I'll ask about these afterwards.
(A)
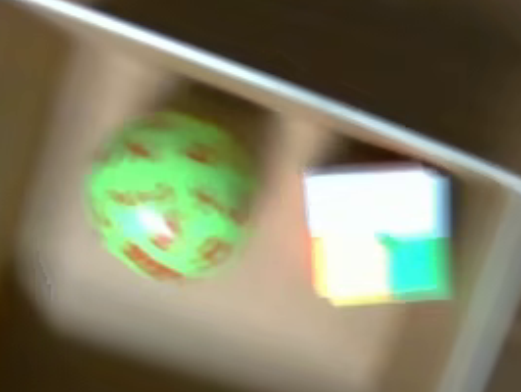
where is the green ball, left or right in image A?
Left.

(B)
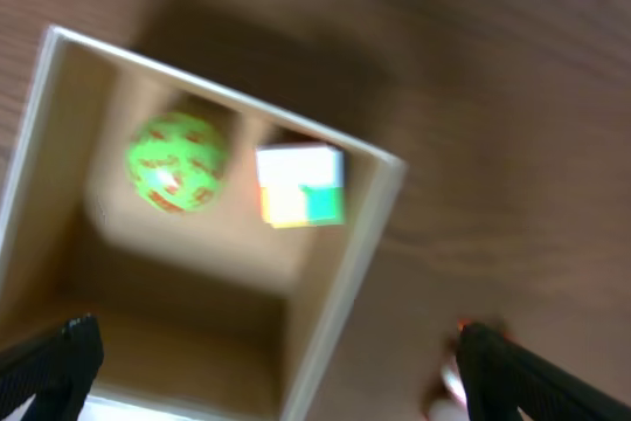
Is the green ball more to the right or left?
Left.

